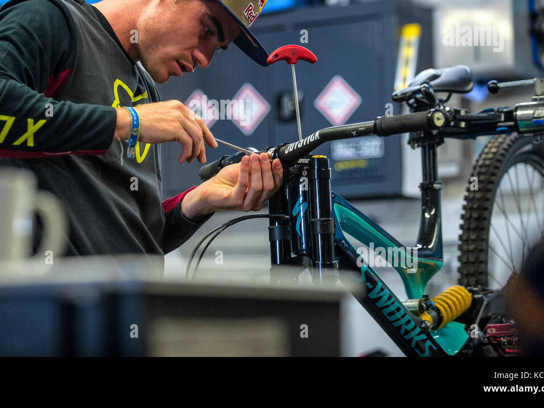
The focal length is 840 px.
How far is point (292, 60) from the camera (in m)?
1.29
